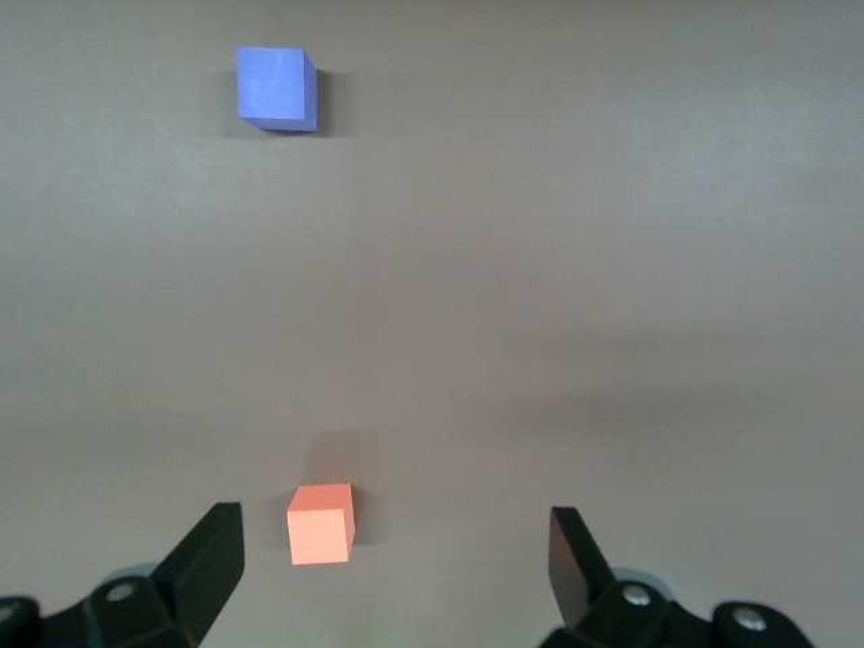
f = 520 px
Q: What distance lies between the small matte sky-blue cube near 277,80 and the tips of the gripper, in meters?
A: 0.431 m
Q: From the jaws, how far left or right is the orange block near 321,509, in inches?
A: 4.2 in to the left
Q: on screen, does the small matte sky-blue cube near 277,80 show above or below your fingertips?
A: above
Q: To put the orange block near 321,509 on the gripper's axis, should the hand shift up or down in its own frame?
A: down
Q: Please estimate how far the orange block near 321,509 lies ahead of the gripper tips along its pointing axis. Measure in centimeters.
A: 37.3 cm
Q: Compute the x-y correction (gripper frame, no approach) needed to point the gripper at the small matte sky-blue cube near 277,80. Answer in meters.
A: 0.128 m to the left / 0.243 m up
